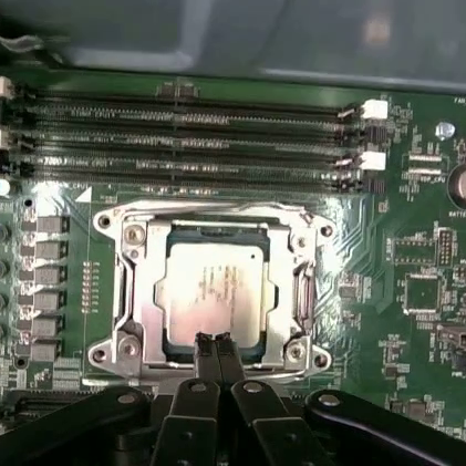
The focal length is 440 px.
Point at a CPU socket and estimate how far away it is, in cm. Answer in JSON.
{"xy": [208, 267], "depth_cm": 18.1}
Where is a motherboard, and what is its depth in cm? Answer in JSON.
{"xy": [48, 227], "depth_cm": 17.8}
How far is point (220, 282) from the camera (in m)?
0.181
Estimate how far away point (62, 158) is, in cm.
18.4
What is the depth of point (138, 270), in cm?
18.2
